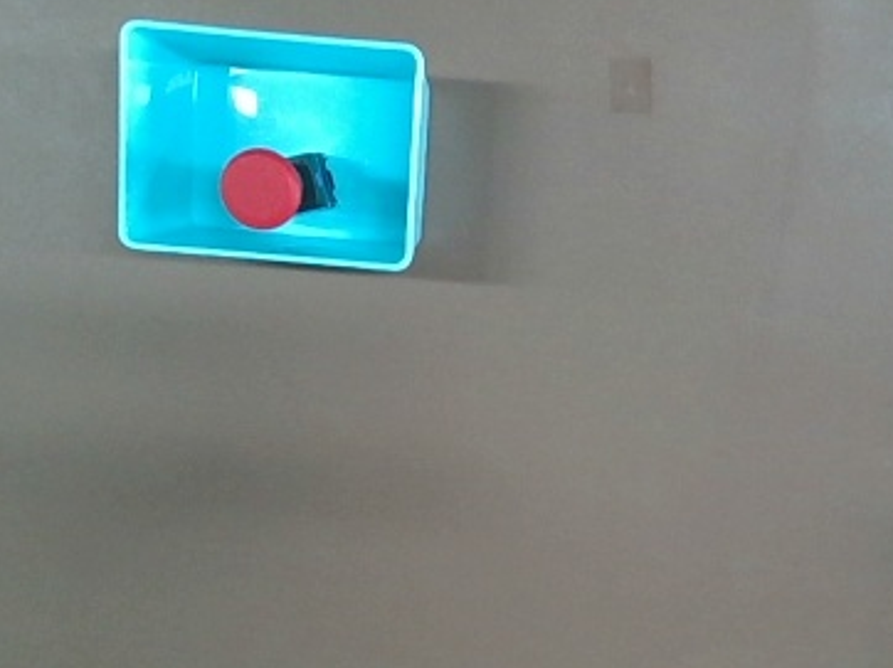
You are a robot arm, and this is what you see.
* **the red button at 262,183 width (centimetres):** 3.9
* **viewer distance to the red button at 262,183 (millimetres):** 459
